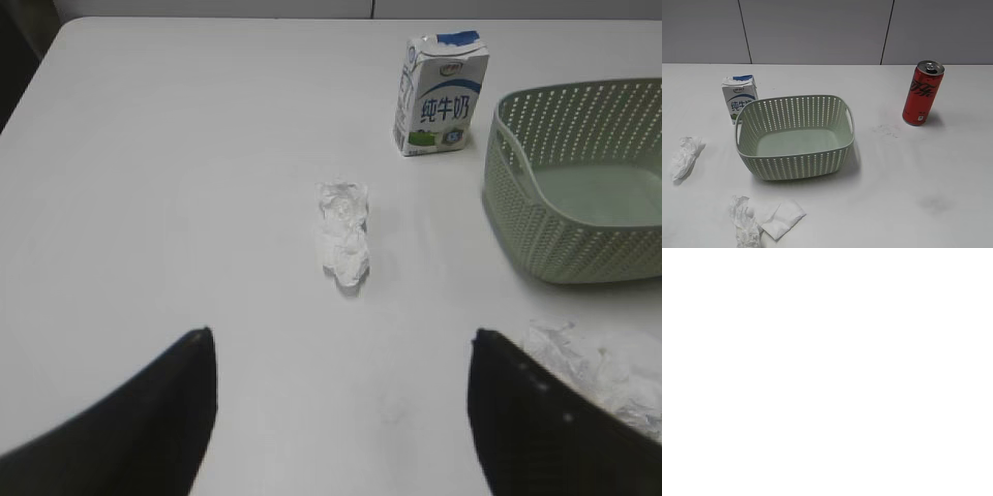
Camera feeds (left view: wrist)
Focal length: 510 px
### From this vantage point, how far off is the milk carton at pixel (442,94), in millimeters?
Roughly 447 mm

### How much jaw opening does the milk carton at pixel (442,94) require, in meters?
Roughly 0.071 m

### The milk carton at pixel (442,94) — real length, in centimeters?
Roughly 10.9 cm

